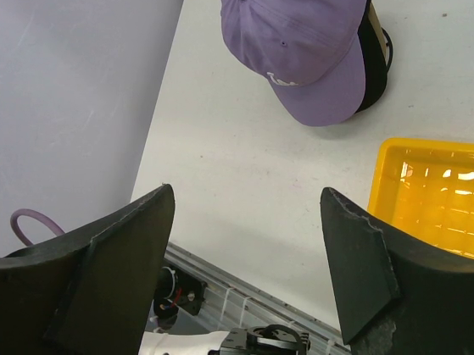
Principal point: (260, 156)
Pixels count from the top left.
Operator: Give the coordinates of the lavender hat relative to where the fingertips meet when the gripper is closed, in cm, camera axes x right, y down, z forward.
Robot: (4.2, -18.8, 21.4)
